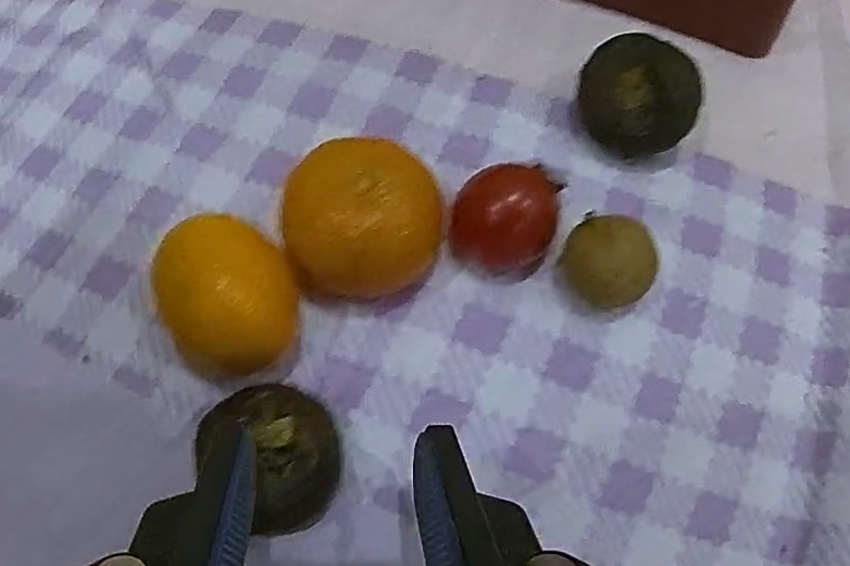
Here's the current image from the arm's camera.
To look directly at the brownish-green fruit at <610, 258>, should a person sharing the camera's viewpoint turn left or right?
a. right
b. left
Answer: a. right
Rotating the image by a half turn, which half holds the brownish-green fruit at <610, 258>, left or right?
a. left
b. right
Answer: a. left
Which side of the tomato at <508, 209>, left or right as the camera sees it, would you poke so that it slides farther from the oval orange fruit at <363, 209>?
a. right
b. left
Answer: b. left
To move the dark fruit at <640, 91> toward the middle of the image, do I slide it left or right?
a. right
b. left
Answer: b. left
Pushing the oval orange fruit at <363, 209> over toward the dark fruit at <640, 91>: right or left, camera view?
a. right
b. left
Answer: a. right
